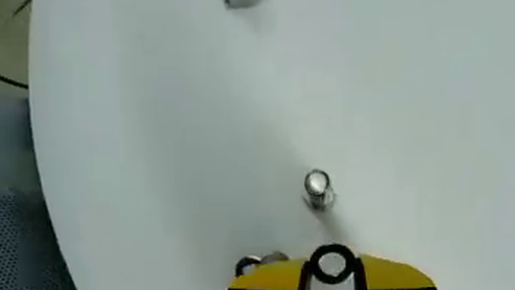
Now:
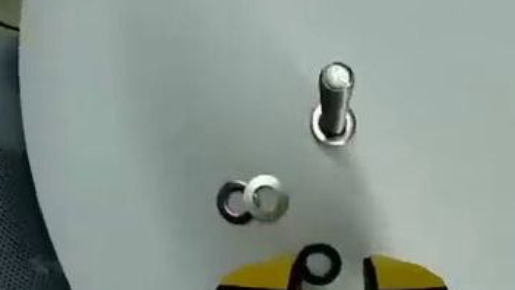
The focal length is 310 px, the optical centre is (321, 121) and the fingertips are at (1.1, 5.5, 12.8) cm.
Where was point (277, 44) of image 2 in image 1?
[277, 132]
